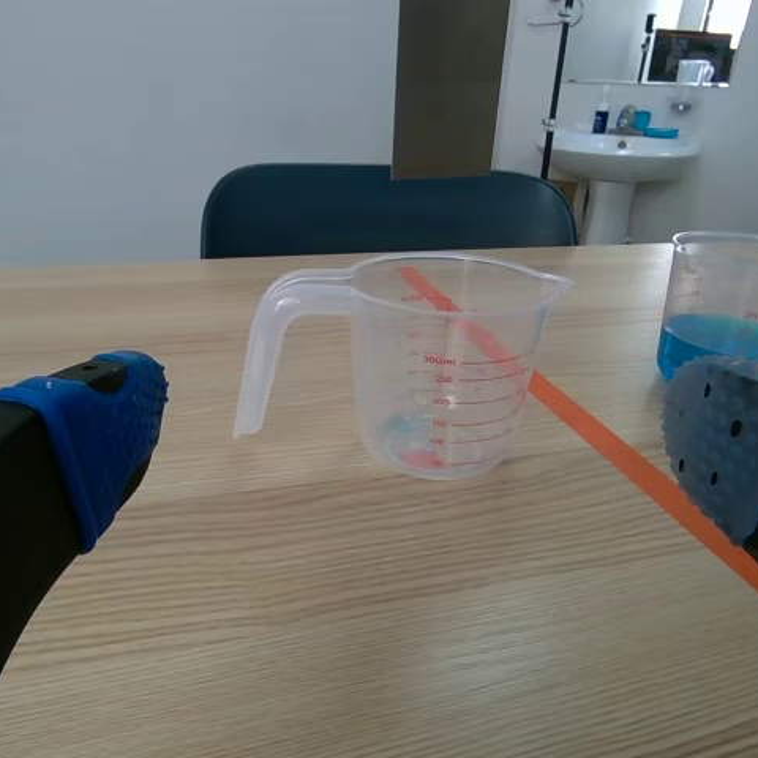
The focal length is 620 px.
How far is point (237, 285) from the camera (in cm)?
55.3
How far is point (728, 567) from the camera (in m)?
0.242
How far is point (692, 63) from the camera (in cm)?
221.9
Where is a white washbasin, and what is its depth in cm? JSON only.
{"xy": [622, 158], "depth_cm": 212.5}
